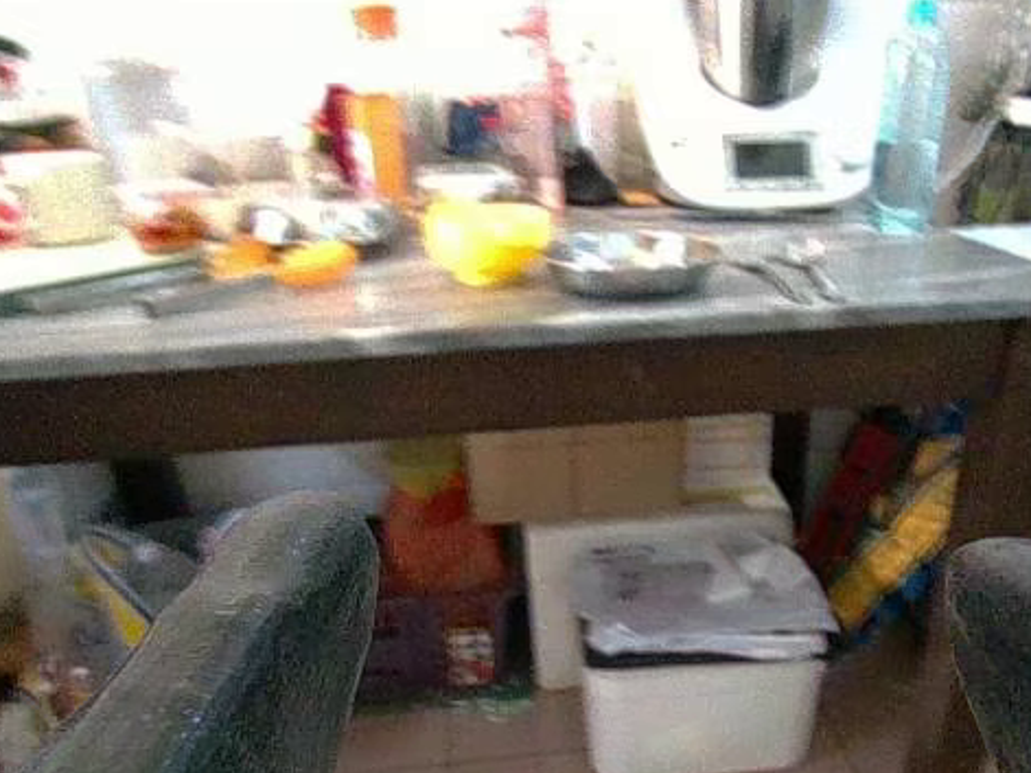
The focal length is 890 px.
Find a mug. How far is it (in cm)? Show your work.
Location: (62, 185)
Opposite edges: (55, 151), (66, 244)
Size in pixels = sqrt((66 - 55)**2 + (244 - 151)**2) = 94 px
Actual size ~ 9.3 cm
Distance from the camera = focal length * actual size / size in pixels = 890 * 9.3 / 94 = 88.1 cm
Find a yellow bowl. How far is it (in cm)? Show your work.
Location: (480, 241)
Opposite edges: (425, 244), (548, 244)
Size in pixels = 548 - 425 = 123 px
Actual size ~ 10.8 cm
Distance from the camera = focal length * actual size / size in pixels = 890 * 10.8 / 123 = 78.1 cm
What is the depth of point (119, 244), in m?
0.884
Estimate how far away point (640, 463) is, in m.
1.255
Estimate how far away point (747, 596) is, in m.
1.114
